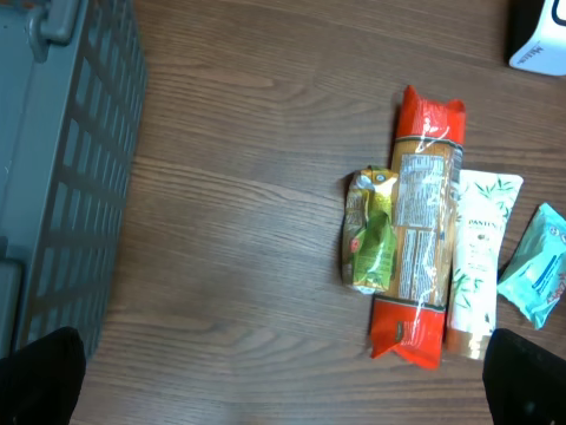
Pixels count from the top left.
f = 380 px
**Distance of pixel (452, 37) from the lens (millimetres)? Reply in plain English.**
Looking through the camera, pixel (452, 37) is about 485 millimeters away.

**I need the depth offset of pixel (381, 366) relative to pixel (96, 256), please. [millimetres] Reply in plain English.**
Relative to pixel (96, 256), pixel (381, 366) is further back by 133 millimeters.

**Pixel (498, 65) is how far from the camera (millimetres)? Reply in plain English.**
The image puts pixel (498, 65) at a depth of 488 millimeters.

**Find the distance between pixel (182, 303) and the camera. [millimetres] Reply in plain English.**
The range from the camera to pixel (182, 303) is 418 millimeters.

